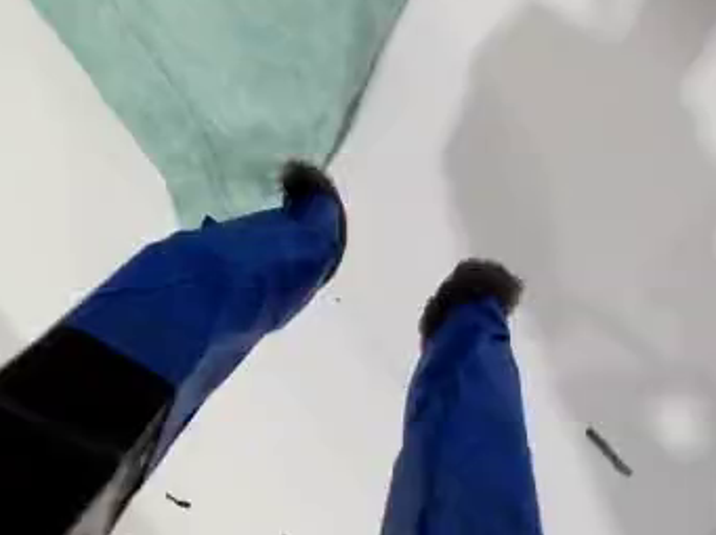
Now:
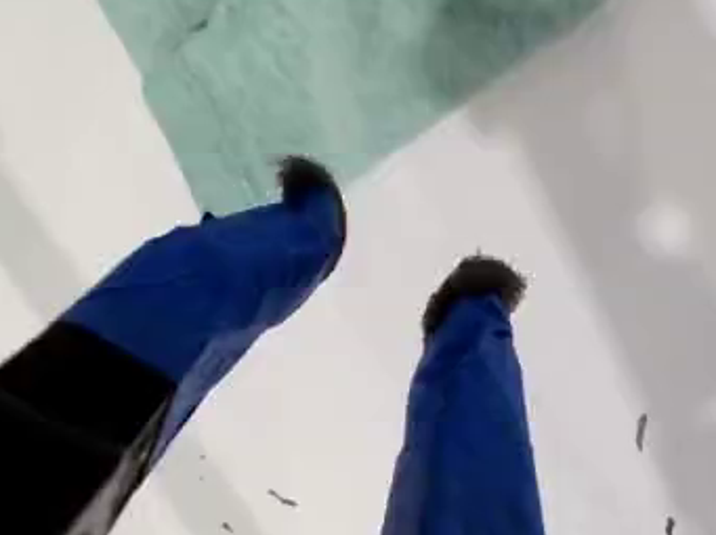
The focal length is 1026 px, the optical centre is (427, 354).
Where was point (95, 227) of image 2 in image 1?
[5, 251]
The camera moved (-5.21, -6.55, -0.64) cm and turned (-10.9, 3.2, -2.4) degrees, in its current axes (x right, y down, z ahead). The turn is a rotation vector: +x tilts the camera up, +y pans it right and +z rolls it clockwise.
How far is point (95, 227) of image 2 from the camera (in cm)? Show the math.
Match in image 1: (5, 251)
Lens distortion: small
Corrected for the turn = (5, 251) rotated by (10.9, -3.2, 2.4) degrees = (-73, 22)
Shift in y = 22 - 227 = -205 px
Pixels from centre = 22 - 354 = -332 px
Depth = (focal length · move down - pixels from centre · move ahead) / shift = (1026 · (-6.55) - (-332) · (-0.64)) / (-205) = (-6720.3 - 212.48) / (-205) = -6932.78 / (-205) = 33.8 cm
